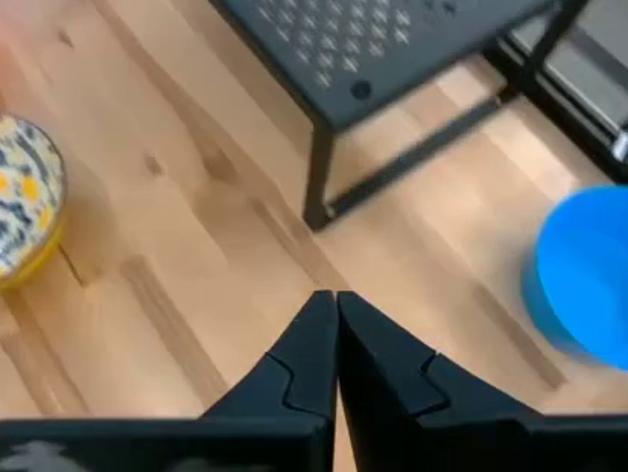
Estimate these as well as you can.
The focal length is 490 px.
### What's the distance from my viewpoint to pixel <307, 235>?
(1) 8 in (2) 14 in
(2)

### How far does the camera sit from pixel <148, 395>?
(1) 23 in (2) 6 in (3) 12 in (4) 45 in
(3)

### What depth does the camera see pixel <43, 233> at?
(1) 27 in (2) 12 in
(2)

